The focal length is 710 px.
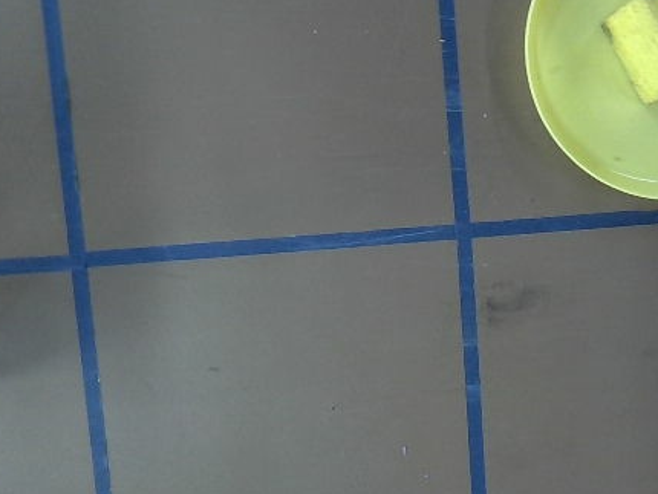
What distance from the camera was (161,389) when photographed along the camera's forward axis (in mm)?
463

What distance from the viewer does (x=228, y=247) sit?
45.6 centimetres

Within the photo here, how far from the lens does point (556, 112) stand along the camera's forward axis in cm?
44.0

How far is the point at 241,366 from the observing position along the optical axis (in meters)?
0.460

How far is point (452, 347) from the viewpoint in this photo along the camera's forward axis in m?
0.455

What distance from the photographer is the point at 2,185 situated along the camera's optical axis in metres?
0.459

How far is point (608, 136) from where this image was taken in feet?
1.447

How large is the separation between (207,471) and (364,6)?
31.3 cm

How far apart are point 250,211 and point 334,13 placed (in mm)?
134

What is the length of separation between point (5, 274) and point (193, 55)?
180mm

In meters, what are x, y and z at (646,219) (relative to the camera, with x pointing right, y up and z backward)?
(0.207, 0.018, -0.446)

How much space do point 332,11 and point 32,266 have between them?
245 millimetres

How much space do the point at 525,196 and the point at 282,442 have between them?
0.225m

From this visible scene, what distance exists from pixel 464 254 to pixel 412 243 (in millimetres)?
34

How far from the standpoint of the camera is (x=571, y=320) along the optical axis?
1.479 feet

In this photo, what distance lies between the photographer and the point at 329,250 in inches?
17.89

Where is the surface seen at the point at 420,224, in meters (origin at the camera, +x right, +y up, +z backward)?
(0.058, 0.015, -0.451)

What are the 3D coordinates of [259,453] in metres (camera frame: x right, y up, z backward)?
(-0.045, -0.135, -0.463)
